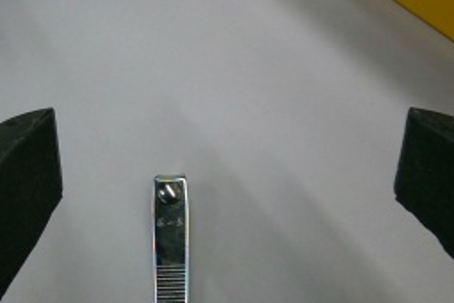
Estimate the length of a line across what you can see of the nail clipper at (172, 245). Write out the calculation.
Physical size ~ 1.0 cm
Edge pixels: (155, 245), (187, 245)
Size in pixels = 187 - 155 = 32 px
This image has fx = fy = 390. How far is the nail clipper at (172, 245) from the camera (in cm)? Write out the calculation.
Depth = focal length * physical size / size in pixels = 390 * 1.0 / 32 = 12.2 cm
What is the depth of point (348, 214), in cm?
13.4
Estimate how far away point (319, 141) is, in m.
0.15
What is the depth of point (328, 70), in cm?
17.0
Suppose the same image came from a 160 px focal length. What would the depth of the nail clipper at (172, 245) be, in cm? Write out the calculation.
Depth = focal length * physical size / size in pixels = 160 * 1.0 / 32 = 5.0 cm
